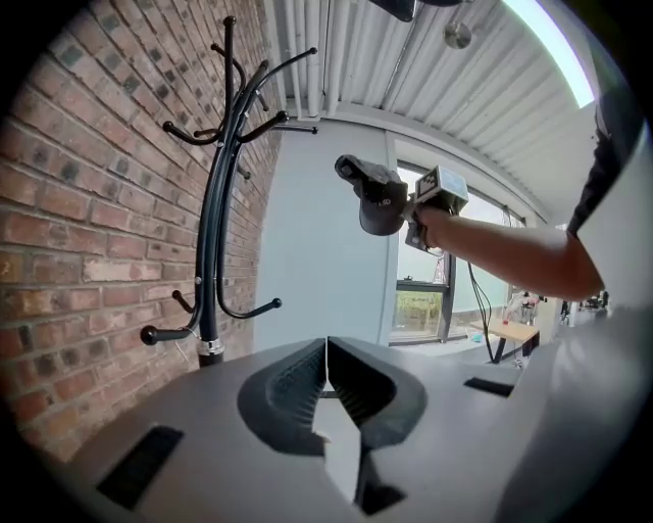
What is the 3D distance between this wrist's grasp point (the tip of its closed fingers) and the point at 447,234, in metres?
0.243

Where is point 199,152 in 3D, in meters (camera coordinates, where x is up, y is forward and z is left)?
(0.395, 0.395, 0.456)

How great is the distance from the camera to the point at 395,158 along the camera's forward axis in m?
1.347

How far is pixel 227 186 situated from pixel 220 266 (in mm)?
145

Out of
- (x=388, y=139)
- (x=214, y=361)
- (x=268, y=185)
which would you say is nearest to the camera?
(x=214, y=361)

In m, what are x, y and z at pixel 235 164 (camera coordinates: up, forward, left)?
(0.183, 0.239, 0.171)

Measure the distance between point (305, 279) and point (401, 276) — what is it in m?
1.066

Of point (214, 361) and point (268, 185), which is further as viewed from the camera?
point (268, 185)

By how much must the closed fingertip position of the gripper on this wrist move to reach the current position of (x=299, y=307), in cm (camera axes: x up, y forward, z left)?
(-32.3, 109.3, 21.7)

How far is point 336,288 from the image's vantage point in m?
1.228

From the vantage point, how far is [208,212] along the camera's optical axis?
221 millimetres

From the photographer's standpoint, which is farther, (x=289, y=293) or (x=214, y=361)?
(x=289, y=293)

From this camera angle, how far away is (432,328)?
1634 mm

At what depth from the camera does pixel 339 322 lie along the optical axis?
1.212 meters

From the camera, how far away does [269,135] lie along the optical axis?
3.157 ft

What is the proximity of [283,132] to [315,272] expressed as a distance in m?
1.424

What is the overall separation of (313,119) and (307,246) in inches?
48.98

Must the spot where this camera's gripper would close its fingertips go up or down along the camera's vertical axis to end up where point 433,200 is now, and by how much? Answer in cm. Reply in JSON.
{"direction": "up", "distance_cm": 16.7}

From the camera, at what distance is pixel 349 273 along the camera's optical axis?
124.2 centimetres

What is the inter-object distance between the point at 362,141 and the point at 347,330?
1841mm

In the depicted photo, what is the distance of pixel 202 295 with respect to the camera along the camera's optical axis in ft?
0.712

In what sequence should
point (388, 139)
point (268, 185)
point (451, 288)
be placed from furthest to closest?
point (451, 288)
point (388, 139)
point (268, 185)

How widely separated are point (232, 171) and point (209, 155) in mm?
434

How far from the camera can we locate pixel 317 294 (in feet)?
3.995

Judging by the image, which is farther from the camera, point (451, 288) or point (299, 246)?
point (451, 288)

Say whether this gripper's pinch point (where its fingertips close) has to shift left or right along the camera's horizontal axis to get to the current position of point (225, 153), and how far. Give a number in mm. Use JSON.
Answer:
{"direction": "left", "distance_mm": 194}

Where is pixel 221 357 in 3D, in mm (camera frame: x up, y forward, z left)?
(-185, 237, 200)
